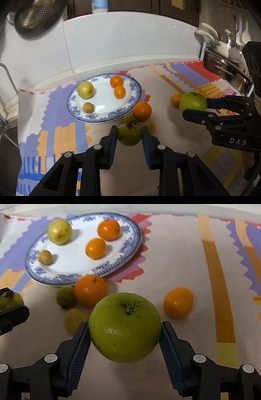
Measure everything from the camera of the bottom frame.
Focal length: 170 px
the colourful patterned mat at (249, 282) camera depth = 21.1 centimetres.
the large green apple at (125, 327) width = 4.5 centimetres.
distance between the large green apple at (125, 327) and the colourful patterned mat at (249, 282) = 22.0 centimetres.
